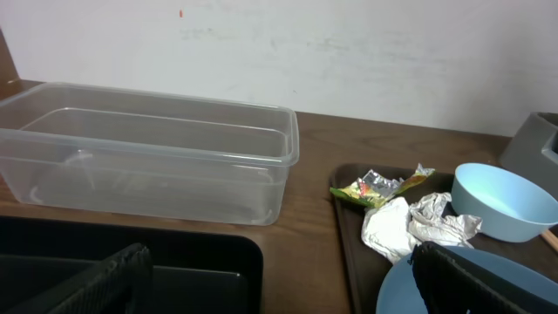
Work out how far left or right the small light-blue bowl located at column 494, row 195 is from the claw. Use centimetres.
30.7 right
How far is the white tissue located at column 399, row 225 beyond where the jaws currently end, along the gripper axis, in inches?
7.0
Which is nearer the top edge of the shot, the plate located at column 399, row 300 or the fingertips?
The fingertips
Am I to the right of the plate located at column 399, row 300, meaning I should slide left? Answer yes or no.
No
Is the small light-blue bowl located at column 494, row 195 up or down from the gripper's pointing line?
down
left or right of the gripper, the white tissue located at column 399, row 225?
right
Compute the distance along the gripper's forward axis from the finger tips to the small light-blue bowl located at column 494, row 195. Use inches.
10.5
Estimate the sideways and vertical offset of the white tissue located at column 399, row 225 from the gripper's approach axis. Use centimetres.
13.3 right, 13.4 down
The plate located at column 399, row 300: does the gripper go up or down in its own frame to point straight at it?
down
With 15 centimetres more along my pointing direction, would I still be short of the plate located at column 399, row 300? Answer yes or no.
No
